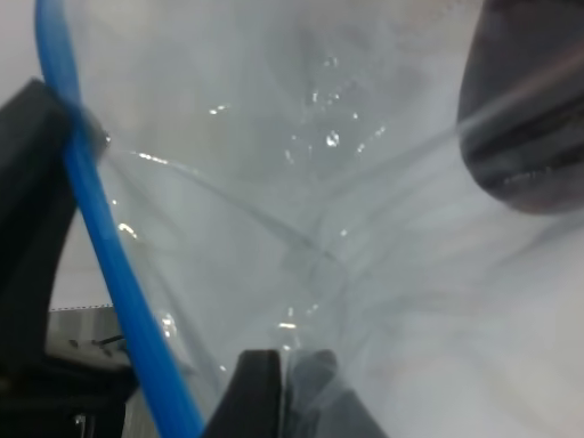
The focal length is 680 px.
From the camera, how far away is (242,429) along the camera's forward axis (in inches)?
3.53

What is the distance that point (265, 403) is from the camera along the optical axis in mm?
97

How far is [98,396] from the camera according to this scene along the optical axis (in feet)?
1.95

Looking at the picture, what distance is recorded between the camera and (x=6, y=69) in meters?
0.91

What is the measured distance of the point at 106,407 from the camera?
589mm

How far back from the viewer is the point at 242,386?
10.1cm

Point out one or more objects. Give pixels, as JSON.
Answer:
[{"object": "bag", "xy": [332, 176]}]

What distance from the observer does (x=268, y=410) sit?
9.5cm

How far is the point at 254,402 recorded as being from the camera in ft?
0.32
